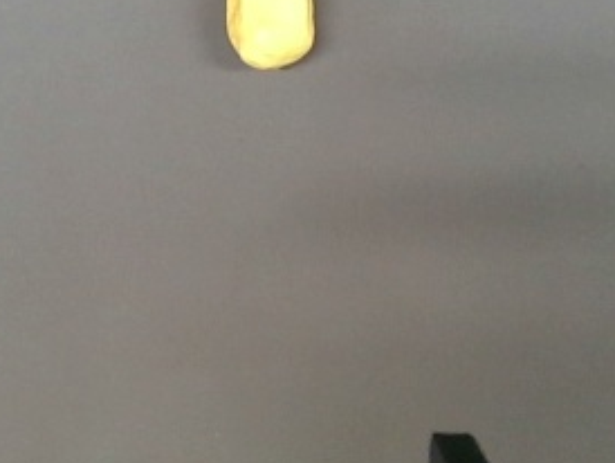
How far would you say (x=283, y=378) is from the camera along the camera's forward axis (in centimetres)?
68.2

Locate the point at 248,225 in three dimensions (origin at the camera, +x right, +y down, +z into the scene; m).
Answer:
(-0.045, -0.005, 0.643)

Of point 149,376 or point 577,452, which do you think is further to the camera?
point 577,452

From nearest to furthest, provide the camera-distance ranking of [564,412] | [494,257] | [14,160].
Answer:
1. [14,160]
2. [494,257]
3. [564,412]

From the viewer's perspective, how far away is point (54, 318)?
2.146 ft

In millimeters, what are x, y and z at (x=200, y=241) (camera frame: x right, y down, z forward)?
(-80, 7, 644)

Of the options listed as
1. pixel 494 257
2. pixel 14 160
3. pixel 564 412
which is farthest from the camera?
pixel 564 412

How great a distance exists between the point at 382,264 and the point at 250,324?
0.360 ft

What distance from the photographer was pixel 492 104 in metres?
0.628

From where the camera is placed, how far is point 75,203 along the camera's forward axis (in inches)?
24.71

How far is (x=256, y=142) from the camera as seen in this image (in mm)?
624

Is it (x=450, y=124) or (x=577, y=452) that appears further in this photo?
(x=577, y=452)

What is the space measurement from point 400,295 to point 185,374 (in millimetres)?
175

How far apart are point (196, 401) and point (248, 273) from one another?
0.370 feet

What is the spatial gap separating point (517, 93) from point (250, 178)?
0.655ft

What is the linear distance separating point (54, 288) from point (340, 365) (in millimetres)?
225

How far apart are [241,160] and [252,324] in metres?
0.128

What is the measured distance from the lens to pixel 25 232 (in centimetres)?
63.2

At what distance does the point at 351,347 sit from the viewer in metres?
0.678

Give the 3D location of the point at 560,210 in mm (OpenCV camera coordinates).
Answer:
(183, -17, 657)

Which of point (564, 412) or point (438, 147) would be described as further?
point (564, 412)

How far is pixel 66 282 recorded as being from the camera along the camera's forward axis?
2.119ft

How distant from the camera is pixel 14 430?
2.234 ft
